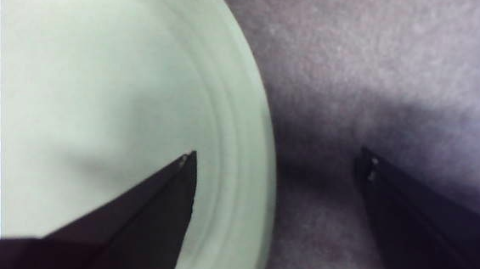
To be in line with the plate near (102, 68), the fingertips should slide 0.076m to the left.
In image space, the end effector points at the plate near (102, 68) after moving up.
In the pointing direction, the distance still to close between the jaws and the plate near (102, 68) is 0.045m.
